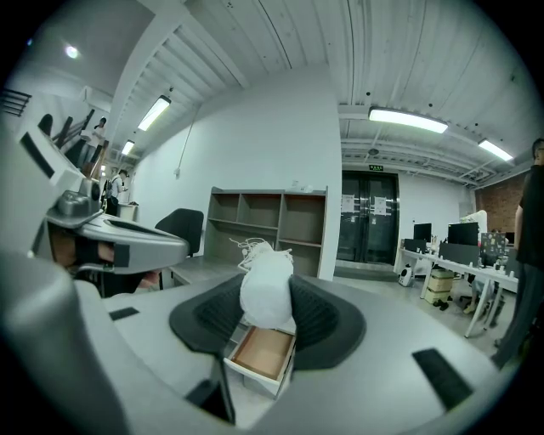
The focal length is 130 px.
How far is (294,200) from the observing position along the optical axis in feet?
2.789

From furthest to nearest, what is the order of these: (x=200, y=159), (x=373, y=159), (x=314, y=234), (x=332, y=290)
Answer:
(x=373, y=159) > (x=200, y=159) > (x=314, y=234) > (x=332, y=290)

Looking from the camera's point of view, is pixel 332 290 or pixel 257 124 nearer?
pixel 332 290

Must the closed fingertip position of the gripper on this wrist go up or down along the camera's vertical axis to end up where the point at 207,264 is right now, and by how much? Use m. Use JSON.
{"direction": "down", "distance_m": 0.316}

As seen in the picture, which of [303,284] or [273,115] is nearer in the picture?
[303,284]

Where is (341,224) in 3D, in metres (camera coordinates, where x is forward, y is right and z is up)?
(3.066, 1.813, -0.255)

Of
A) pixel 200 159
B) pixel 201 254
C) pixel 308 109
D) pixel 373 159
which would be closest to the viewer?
pixel 308 109

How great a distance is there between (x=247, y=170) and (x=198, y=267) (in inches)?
32.93

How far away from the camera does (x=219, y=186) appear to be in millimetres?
1152

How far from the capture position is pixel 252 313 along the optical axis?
82 mm

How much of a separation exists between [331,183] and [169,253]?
0.856 meters

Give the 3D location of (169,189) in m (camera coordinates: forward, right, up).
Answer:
(1.608, -1.530, 0.390)

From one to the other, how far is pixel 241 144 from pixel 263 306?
50.41 inches

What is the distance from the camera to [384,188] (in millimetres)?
2656

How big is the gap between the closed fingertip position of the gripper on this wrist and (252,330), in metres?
0.562

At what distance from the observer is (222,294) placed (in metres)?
0.065

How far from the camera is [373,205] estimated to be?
2.767 meters

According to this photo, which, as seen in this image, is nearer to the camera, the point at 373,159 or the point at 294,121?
the point at 294,121

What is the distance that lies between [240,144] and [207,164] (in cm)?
45.1

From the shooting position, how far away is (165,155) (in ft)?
6.181

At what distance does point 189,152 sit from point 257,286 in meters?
1.999

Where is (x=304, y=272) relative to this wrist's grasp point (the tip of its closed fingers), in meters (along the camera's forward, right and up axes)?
(0.669, 0.224, -0.321)

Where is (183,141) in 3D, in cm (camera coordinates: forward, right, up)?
(162.7, -139.8, 116.8)

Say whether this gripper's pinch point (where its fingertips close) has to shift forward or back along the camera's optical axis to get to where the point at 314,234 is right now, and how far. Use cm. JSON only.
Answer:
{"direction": "forward", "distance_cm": 67.3}

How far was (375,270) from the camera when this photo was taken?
8.095ft

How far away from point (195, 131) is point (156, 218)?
1.548 m

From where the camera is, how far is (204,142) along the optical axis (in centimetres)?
136.2
